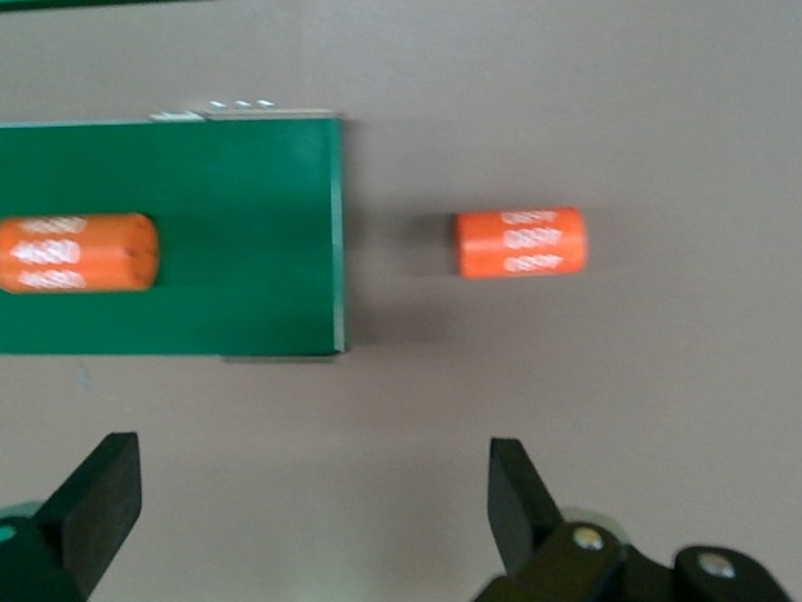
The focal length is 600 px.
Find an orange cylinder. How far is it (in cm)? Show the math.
Pixel: (521, 242)
Edges: (456, 246), (587, 239)
Span in pixels = sqrt((587 - 456)^2 + (246 - 239)^2) = 131 px
Real span: about 8.3 cm
Depth = focal length * real span / span in pixels = 600 * 8.3 / 131 = 38.0 cm
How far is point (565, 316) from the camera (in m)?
0.44
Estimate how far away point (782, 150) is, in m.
0.41
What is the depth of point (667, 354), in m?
0.45
